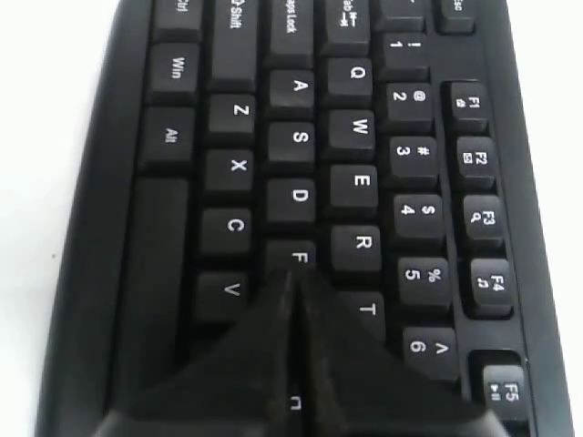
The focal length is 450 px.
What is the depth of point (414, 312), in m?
0.126
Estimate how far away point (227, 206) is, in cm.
13.5
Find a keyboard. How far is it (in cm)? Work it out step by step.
Location: (341, 138)
Edges: (71, 218), (538, 218)
Size in pixels = 538 - 71 = 467 px
Real size ≈ 14.1 cm
Distance from the camera = focal length * real size / size in pixels = 450 * 14.1 / 467 = 13.6 cm
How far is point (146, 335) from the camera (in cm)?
12.3
